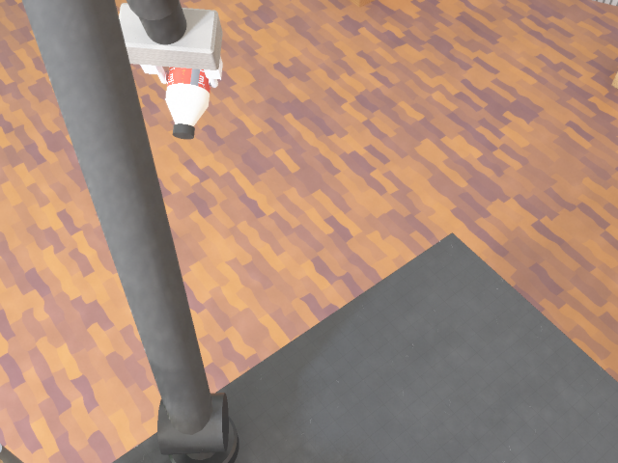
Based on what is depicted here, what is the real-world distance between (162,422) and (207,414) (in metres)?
0.059

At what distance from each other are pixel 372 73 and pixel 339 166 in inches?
21.74

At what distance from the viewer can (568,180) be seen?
2341 mm

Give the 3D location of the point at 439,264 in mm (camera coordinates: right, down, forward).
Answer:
(221, 56, 1075)

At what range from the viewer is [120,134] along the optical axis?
1.532ft

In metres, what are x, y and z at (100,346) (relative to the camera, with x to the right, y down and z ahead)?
(-0.642, 0.356, 1.961)

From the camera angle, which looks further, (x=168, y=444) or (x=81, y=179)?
(x=81, y=179)

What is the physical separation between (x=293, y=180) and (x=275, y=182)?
6.5cm

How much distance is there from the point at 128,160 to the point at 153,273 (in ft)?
0.417

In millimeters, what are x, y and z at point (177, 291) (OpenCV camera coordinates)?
(-127, 58, 612)

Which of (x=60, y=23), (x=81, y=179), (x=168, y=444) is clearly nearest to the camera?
(x=60, y=23)

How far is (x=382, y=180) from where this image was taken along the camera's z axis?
2.350m

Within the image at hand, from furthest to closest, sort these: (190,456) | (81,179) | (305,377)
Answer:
(81,179), (305,377), (190,456)

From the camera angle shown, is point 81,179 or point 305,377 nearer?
point 305,377

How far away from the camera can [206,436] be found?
78.3 centimetres

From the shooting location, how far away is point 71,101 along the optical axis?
0.441 meters

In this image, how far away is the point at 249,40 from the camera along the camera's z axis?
285.5 cm

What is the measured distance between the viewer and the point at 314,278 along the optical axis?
210.1 cm

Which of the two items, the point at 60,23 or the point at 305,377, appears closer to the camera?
the point at 60,23

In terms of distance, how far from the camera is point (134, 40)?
0.744 metres

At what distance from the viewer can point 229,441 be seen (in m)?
0.866

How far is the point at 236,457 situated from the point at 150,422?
102.7cm

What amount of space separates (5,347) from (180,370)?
1.521 metres
